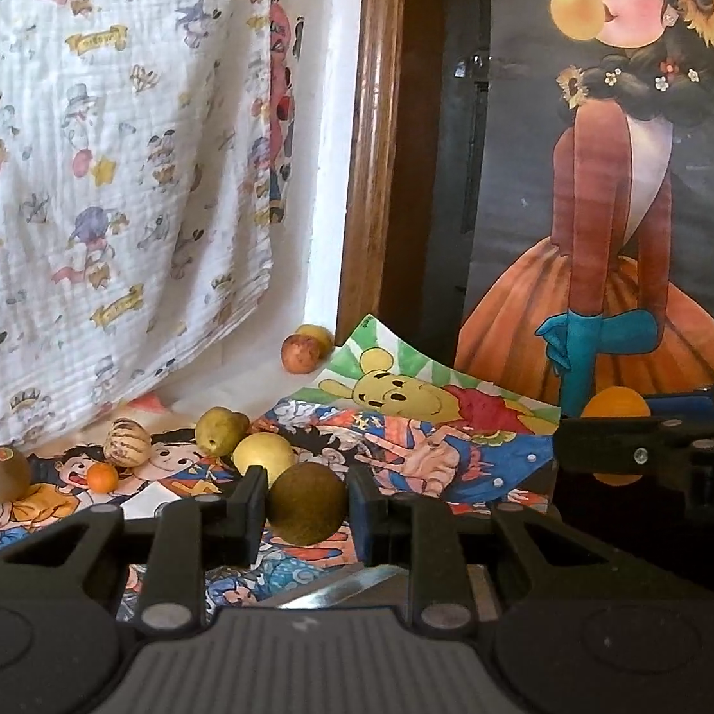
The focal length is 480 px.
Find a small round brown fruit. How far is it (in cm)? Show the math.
Position in the image: (307, 500)
Endpoints: (307, 461), (307, 545)
Size in the image = 545 - 461 = 84 px
Actual size ~ 2.6 cm
Depth = focal length * actual size / size in the image = 480 * 2.6 / 84 = 14.9 cm
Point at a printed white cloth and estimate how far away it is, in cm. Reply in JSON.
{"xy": [29, 121], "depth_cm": 33.9}
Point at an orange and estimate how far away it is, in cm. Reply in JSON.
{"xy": [101, 477], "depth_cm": 43.8}
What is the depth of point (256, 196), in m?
0.641
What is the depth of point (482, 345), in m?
0.946
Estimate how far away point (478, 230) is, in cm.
88.3
